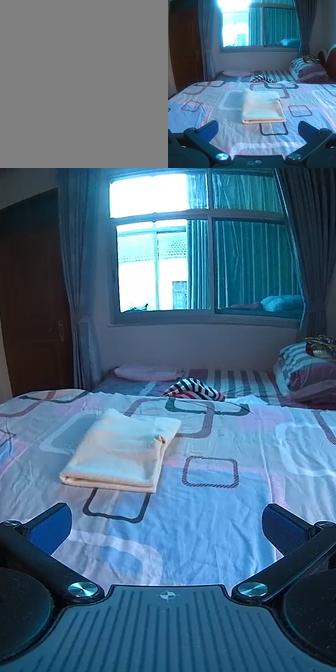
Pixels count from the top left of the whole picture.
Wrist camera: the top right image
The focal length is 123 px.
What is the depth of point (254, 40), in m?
2.34
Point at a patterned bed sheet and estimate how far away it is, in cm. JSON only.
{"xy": [327, 106], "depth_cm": 60.9}
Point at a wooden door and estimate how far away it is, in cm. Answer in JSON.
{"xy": [184, 47], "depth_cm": 211.2}
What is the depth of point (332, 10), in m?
1.52
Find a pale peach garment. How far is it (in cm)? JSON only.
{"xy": [262, 106], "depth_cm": 56.2}
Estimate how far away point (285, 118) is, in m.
0.51
